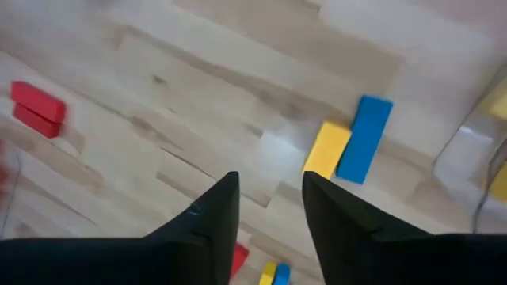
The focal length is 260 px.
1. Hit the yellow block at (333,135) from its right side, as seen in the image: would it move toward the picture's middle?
yes
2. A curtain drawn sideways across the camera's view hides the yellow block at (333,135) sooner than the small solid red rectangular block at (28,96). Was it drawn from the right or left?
right
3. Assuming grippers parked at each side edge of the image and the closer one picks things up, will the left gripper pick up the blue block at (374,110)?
no
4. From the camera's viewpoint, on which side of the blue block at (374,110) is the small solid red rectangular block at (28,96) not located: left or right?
right
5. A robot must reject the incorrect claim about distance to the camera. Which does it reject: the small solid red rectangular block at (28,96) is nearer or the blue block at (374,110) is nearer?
the small solid red rectangular block is nearer
